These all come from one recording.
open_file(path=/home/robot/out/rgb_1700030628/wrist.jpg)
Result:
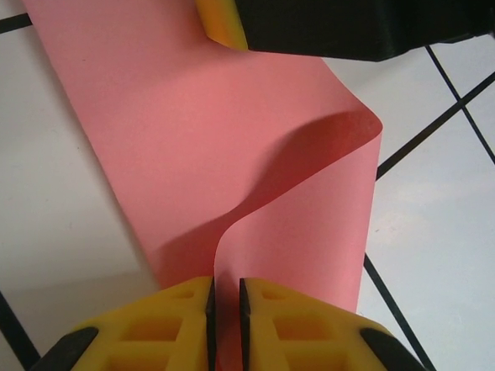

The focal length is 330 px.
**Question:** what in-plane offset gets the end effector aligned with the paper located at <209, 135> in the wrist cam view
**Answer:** Left by 0.6 cm / up by 3.5 cm

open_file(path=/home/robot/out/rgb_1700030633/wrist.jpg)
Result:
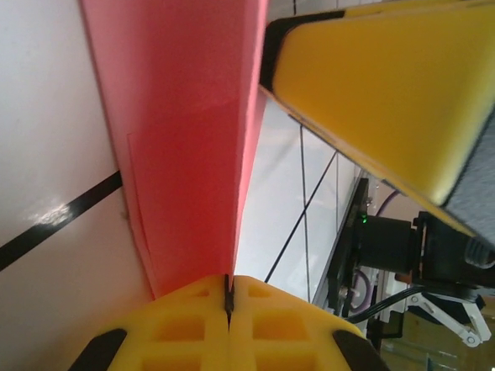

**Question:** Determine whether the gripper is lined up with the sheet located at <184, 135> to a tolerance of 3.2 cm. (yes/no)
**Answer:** No

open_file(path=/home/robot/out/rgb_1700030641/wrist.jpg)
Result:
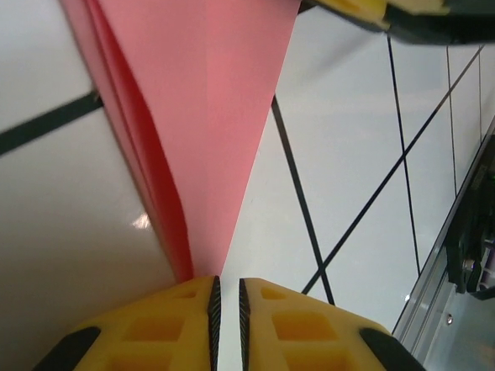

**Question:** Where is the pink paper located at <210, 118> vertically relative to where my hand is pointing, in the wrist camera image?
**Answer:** Up by 4.4 cm

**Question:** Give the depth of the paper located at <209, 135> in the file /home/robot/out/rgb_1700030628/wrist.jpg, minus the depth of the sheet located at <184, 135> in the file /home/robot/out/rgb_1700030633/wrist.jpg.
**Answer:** 2.5 cm

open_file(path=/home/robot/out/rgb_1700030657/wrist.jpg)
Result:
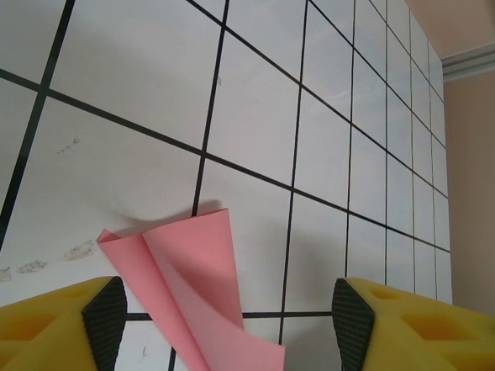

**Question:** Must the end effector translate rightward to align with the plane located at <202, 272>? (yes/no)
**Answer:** No

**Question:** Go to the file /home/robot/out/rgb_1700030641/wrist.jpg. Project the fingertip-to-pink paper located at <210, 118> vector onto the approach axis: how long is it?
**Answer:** 2.1 cm

